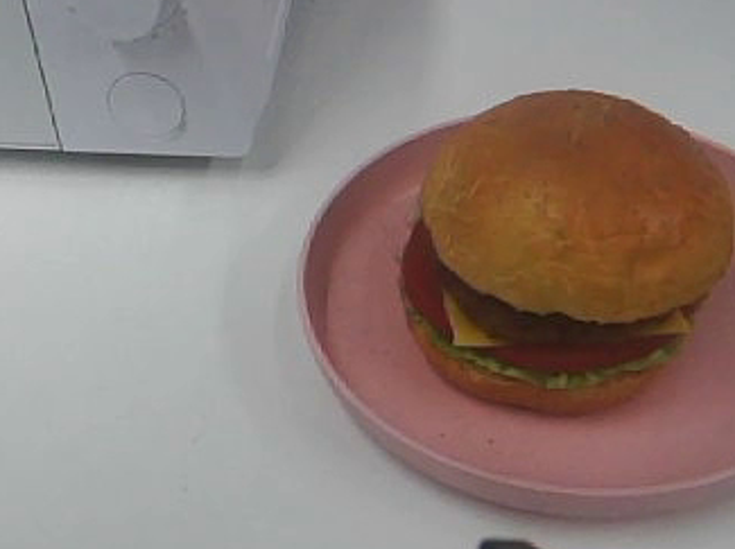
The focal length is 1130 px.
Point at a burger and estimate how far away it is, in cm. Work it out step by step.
Position in the image: (571, 245)
Endpoints: (523, 408), (612, 97)
Size in pixels = sqrt((612 - 523)^2 + (408 - 97)^2) = 323 px
Physical size ≈ 11.4 cm
Depth = focal length * physical size / size in pixels = 1130 * 11.4 / 323 = 39.9 cm
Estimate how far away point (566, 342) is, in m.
0.393
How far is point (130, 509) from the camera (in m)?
0.422
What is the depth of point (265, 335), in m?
0.471
